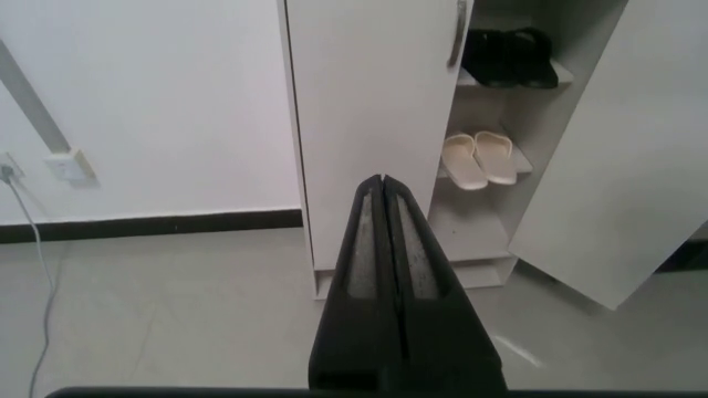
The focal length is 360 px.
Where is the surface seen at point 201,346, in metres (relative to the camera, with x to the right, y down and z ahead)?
(-0.357, 0.336, 0.853)

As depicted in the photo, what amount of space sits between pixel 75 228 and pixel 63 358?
14.41 inches

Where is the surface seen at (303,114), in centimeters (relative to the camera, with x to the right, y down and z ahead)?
(-7.5, -13.5, 54.6)

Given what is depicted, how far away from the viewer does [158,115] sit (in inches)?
32.53

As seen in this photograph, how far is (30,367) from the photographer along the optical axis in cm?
82.1

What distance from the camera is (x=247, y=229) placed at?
108.5 cm

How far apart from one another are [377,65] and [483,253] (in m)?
0.564

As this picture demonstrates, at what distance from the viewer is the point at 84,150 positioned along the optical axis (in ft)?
2.855

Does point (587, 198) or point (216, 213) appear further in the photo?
point (216, 213)

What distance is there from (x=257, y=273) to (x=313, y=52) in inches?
26.51

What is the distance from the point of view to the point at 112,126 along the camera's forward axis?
0.835 m

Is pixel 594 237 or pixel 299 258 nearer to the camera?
pixel 594 237

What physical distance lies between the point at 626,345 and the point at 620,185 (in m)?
0.500

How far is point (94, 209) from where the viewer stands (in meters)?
0.995

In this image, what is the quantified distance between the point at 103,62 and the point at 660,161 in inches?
41.07

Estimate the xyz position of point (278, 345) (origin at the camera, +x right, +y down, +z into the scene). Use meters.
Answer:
(-0.178, 0.335, 0.858)

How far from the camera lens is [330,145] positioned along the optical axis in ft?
1.946

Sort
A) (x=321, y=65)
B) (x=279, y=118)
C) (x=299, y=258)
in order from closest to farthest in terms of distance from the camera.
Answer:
(x=321, y=65), (x=279, y=118), (x=299, y=258)

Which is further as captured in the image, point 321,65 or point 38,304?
point 38,304

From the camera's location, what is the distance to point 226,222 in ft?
3.483

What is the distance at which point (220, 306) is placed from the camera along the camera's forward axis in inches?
36.36

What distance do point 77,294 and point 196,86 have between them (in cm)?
64.2

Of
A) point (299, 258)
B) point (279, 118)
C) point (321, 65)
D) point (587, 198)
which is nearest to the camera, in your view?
point (321, 65)
